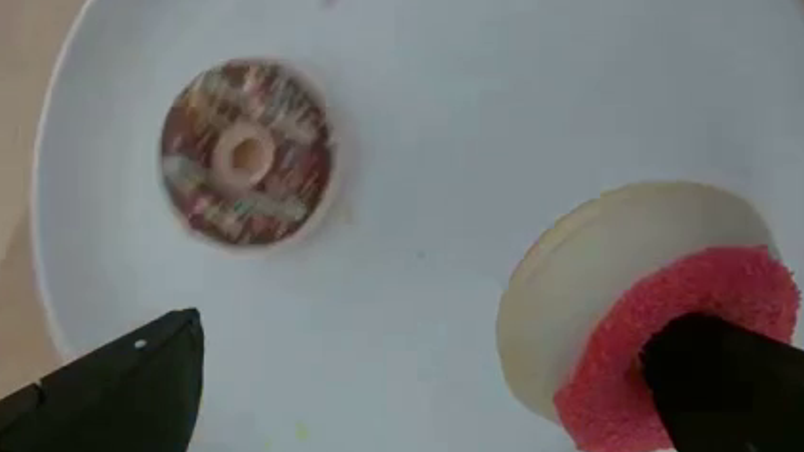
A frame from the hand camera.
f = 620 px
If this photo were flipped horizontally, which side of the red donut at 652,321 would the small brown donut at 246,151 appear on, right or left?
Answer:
right
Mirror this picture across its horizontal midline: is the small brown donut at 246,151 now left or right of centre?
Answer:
left
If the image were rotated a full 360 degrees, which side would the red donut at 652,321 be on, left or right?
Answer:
right
